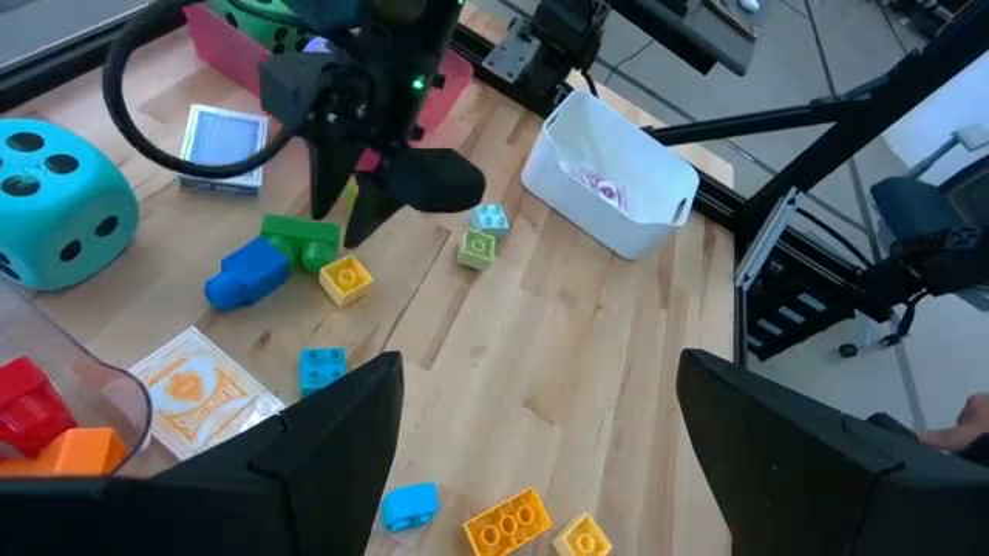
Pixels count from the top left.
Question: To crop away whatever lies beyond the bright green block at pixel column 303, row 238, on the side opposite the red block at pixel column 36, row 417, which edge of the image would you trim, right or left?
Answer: right

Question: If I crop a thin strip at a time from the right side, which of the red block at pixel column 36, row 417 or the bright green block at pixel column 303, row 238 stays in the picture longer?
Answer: the red block

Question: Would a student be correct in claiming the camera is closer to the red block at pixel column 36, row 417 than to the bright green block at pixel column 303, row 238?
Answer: yes

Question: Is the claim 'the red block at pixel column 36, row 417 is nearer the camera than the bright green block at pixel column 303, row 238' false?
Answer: no

